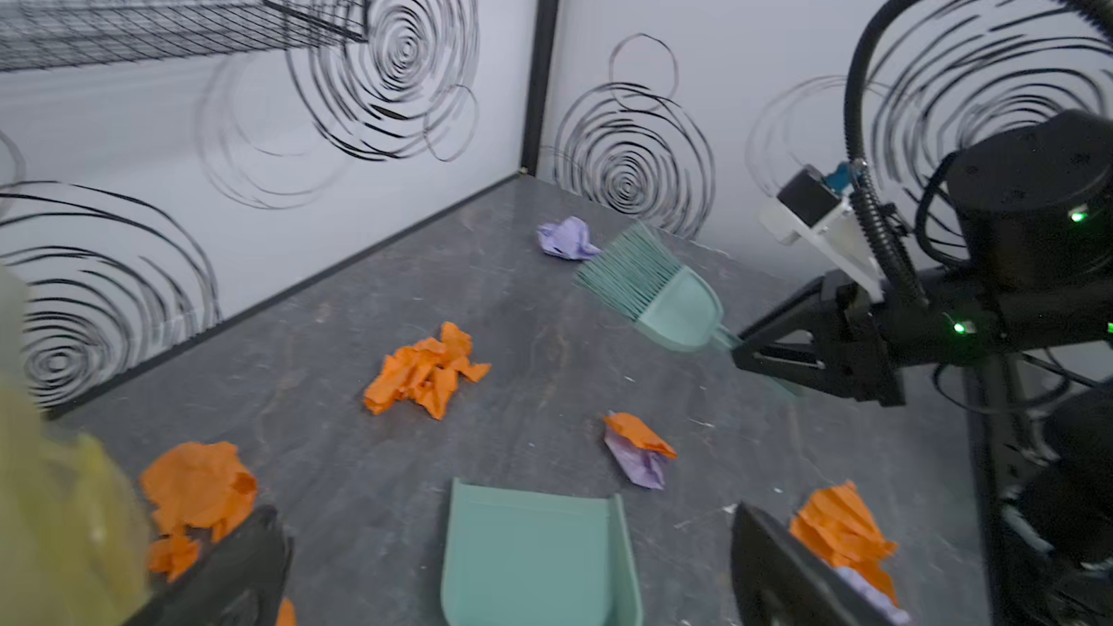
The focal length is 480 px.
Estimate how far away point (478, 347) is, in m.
0.547
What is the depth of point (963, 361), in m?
0.288
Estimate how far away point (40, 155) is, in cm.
40.1
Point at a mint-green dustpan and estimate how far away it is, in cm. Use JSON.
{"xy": [540, 566], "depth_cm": 36.7}
